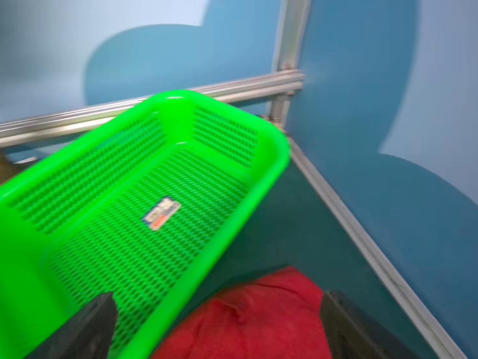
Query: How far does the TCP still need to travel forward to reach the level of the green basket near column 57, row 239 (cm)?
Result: ~18.9 centimetres
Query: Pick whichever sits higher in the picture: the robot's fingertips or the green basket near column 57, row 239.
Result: the green basket near column 57, row 239
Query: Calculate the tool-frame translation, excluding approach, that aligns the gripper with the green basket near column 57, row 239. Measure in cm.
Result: left by 23.0 centimetres / down by 11.9 centimetres
